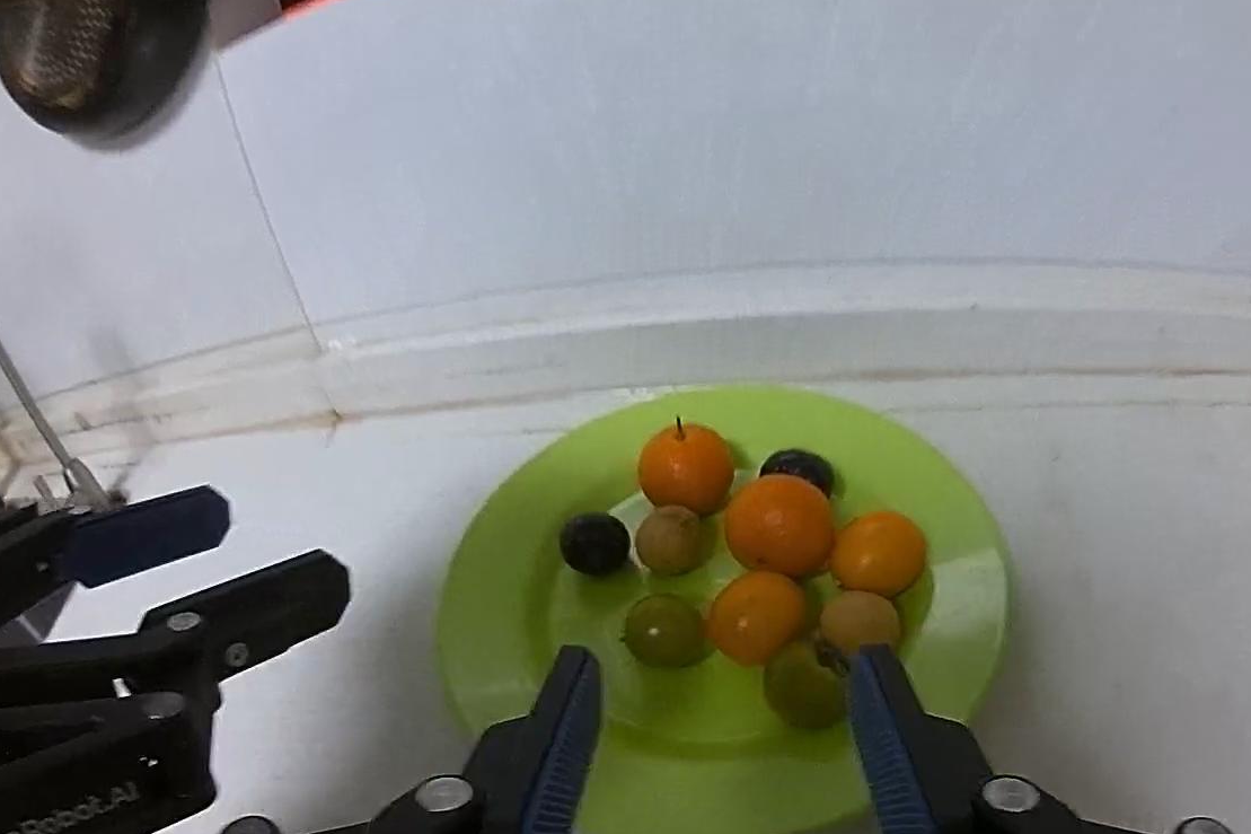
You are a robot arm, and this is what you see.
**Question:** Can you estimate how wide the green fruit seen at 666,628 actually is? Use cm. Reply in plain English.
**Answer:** From the image, the width of the green fruit seen at 666,628 is estimated at 2.9 cm.

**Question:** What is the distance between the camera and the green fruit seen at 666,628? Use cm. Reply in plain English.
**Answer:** The range from the camera to the green fruit seen at 666,628 is 23.0 cm.

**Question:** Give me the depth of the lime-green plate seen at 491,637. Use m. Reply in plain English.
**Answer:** The lime-green plate seen at 491,637 sits 0.245 m from the camera.

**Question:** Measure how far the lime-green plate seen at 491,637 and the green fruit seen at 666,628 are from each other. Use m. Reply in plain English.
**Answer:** Measured in 3D, the distance from the lime-green plate seen at 491,637 to the green fruit seen at 666,628 is 0.070 m.

